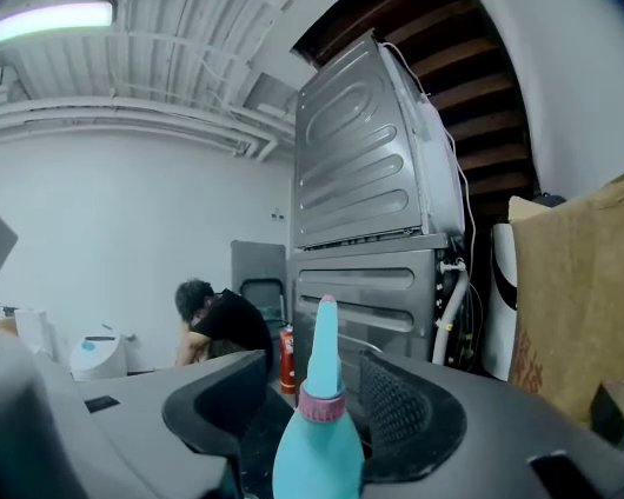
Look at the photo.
camera-to-surface at (352, 133) distance: 48.5 cm
nearer the camera, the surface at (349, 150) or the surface at (199, 172): The surface at (349, 150)
depth reading for the surface at (379, 291): 39.4 cm
measured depth of the surface at (199, 267): 158.2 cm
lens-to-surface at (470, 365) distance: 44.4 cm
spatial distance the surface at (379, 291) to the surface at (199, 267): 173.5 cm
the surface at (206, 351) to the surface at (349, 150) dist: 106.5 cm
